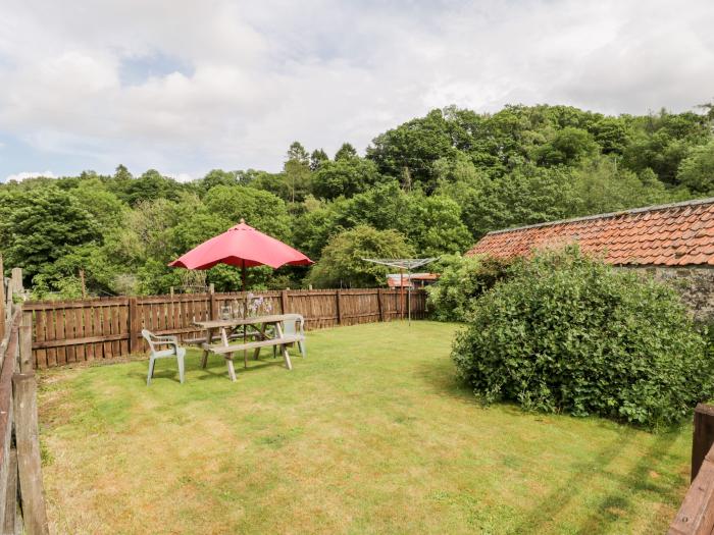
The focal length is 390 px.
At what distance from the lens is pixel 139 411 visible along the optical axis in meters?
5.22

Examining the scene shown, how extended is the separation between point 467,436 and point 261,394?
9.96 feet

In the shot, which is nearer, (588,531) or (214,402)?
(588,531)

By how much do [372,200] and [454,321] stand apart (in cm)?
1729

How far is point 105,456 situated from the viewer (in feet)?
13.0

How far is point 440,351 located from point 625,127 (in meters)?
47.3

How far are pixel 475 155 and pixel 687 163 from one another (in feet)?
60.9

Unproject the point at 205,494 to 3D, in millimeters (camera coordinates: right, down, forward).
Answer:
(-1244, 1869, 3236)

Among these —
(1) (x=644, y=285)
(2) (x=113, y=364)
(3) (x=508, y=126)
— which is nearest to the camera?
(1) (x=644, y=285)

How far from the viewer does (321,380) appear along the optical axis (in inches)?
257

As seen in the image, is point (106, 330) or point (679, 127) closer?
point (106, 330)

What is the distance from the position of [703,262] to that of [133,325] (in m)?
11.6

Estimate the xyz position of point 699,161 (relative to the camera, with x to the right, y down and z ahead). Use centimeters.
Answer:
(2409, -747, 2773)

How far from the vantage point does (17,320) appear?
6078 mm

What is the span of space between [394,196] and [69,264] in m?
27.5

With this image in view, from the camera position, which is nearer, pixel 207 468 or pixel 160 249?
pixel 207 468

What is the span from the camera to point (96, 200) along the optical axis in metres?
42.5

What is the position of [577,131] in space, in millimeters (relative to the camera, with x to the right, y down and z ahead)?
(21916, -13463, 39094)

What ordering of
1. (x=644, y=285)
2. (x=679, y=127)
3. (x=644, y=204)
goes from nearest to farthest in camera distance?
(x=644, y=285) → (x=644, y=204) → (x=679, y=127)

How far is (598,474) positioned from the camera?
3529mm

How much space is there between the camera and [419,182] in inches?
1672

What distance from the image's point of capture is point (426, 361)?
7891mm

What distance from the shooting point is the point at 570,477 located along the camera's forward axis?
347 cm
